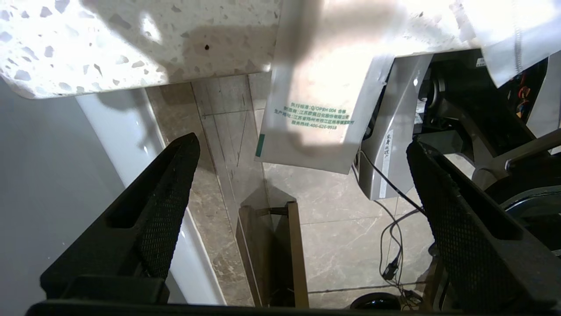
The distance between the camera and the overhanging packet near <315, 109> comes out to four inches.
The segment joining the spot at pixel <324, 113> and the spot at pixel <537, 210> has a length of six inches.
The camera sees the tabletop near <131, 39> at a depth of three inches.
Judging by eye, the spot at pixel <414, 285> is sixty inches from the camera.
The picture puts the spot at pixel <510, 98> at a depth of twenty-nine inches.
